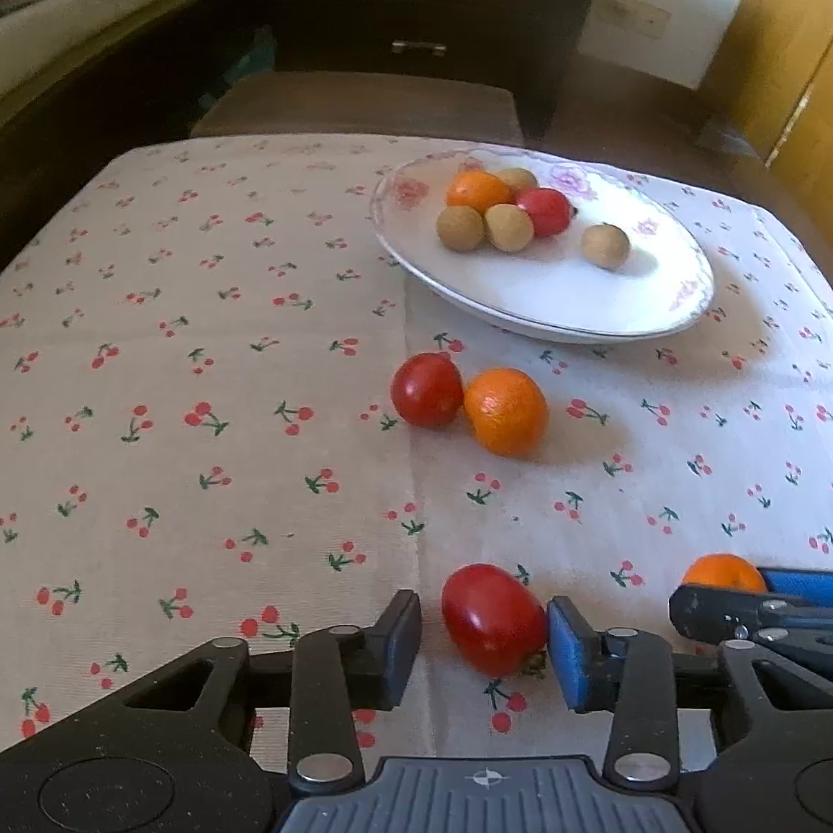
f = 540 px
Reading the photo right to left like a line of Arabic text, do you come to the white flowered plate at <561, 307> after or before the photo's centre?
Before.

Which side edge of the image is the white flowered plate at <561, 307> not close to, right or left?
Left.

